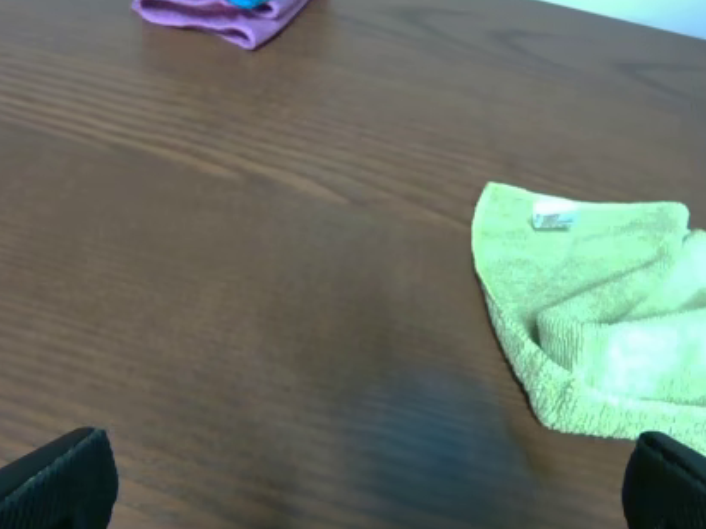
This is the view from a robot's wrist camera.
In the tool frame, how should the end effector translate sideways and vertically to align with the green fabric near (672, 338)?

Aligning the claw with the green fabric near (672, 338) in gripper coordinates takes 16.2 centimeters to the right and 9.1 centimeters down.

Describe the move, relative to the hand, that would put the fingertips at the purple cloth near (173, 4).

Go 14.1 centimeters to the left, 6.4 centimeters up and 37.7 centimeters forward.

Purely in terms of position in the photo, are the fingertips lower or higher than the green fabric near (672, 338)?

The fingertips are lower in the photo.

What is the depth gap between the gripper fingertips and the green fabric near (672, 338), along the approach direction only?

About 17.4 centimeters, forward only.

